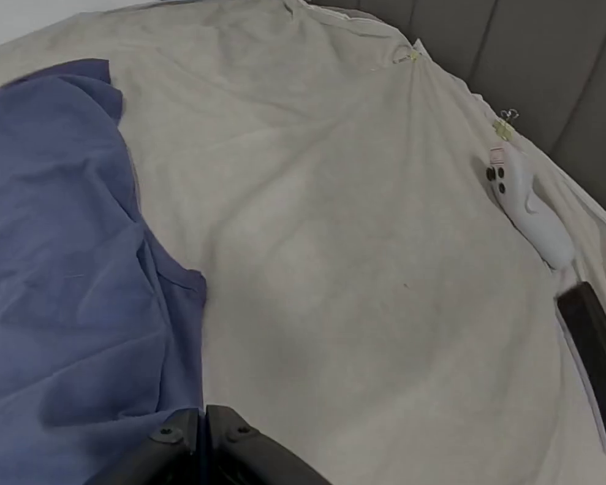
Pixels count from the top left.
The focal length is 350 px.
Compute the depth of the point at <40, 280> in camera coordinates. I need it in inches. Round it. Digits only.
7

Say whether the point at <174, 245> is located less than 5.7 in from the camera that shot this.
No.

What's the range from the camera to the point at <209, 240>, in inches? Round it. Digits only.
9

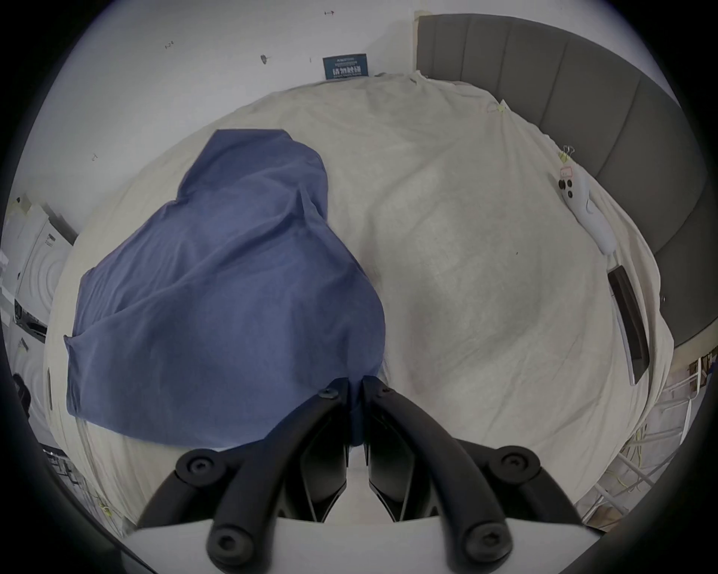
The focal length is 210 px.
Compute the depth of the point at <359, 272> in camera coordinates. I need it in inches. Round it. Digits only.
6

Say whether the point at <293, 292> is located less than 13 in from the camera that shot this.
Yes.

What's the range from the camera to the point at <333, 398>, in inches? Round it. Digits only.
3

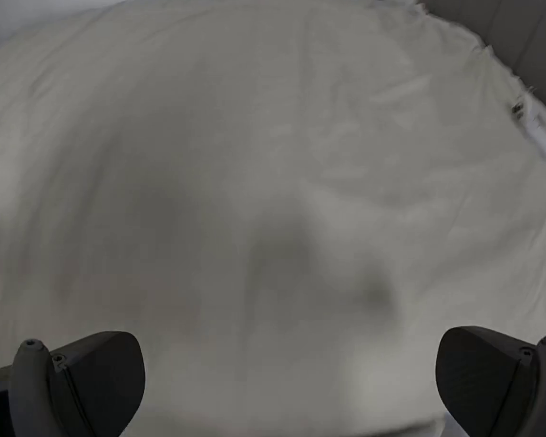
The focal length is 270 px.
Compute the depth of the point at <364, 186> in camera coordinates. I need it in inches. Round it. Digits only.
10

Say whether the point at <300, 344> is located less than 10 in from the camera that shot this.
Yes.

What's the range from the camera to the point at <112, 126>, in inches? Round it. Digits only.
10

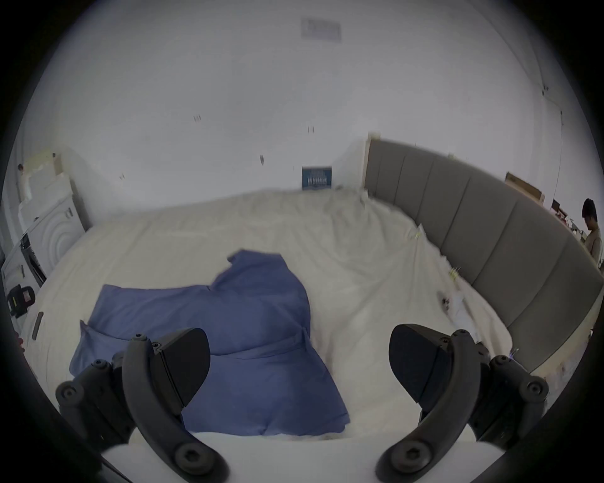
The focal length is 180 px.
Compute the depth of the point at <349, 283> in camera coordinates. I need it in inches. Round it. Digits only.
16

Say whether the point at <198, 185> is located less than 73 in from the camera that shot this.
Yes.

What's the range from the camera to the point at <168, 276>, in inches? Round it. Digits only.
16

